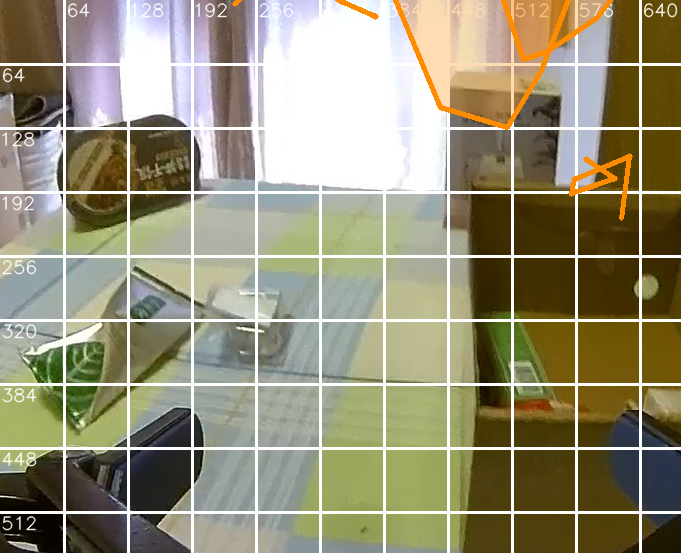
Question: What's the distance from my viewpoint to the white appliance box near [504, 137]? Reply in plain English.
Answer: The estimated depth of the white appliance box near [504, 137] from the camera is 0.710 metres.

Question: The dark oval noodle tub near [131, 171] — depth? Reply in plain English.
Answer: Looking through the camera, the dark oval noodle tub near [131, 171] is about 0.818 metres away.

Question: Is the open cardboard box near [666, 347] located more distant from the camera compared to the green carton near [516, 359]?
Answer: Yes

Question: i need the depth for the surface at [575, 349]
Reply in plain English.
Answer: The range from the camera to the surface at [575, 349] is 0.535 metres.

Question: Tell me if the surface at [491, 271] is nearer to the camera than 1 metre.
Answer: Yes

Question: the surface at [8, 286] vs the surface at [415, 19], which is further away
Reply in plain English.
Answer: Given the surface at [8, 286] and the surface at [415, 19], the farther one from the lens is the surface at [415, 19].

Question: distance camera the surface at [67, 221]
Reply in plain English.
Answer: The surface at [67, 221] is at a depth of 0.830 metres.

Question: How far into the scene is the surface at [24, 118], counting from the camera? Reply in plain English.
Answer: From the viewpoint of this photo, the surface at [24, 118] is 1.551 metres away.

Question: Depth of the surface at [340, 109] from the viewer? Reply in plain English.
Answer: The photo places the surface at [340, 109] at a depth of 1.689 metres.

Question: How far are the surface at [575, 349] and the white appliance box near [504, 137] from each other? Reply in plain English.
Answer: The distance from the surface at [575, 349] to the white appliance box near [504, 137] is 0.286 metres.

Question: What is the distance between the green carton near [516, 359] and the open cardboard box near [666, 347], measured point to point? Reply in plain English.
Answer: The green carton near [516, 359] and the open cardboard box near [666, 347] are 0.200 metres apart.

